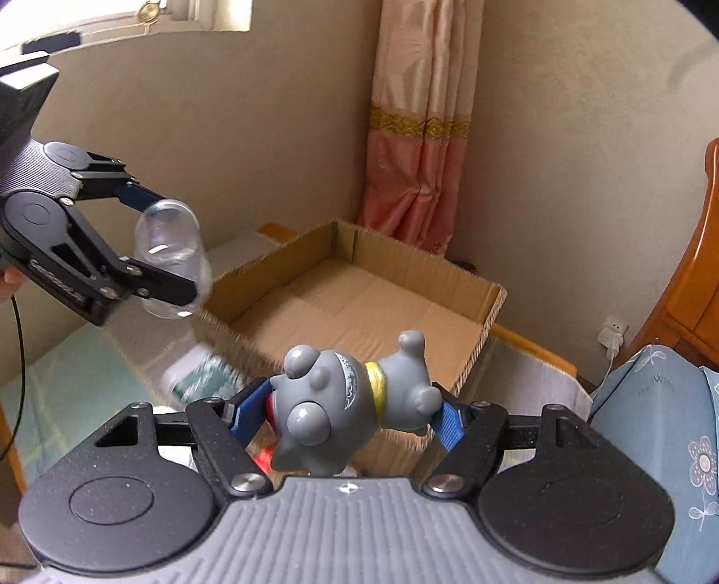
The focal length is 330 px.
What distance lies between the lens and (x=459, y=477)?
0.058 m

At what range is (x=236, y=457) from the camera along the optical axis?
66 mm

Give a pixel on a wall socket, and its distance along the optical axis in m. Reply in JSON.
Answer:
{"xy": [610, 334], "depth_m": 0.837}

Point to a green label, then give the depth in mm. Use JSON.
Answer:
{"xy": [197, 377], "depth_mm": 276}

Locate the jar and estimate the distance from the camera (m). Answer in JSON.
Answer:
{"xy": [173, 258], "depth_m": 0.167}

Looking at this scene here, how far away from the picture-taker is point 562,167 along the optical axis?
0.749 meters

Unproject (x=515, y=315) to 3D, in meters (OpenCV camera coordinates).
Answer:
(0.589, 0.026, 1.078)

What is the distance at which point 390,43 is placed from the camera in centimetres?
54.8

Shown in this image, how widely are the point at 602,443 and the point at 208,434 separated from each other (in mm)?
101

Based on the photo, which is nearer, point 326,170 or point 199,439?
point 199,439

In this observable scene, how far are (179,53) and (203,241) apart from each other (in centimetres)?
33.3

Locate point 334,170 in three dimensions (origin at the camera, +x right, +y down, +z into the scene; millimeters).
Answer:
(-32, -335, 764)

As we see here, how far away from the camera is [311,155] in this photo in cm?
67.3

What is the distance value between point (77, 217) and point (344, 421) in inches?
6.21

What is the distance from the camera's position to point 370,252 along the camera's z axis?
0.454 metres

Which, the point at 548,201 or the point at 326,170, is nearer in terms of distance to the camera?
the point at 326,170

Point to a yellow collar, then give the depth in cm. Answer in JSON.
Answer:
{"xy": [376, 392], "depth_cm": 11.8}

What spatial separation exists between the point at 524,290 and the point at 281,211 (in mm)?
815

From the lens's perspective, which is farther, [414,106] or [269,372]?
[414,106]

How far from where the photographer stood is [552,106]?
2.216ft

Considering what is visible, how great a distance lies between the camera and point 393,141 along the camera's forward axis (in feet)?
2.264
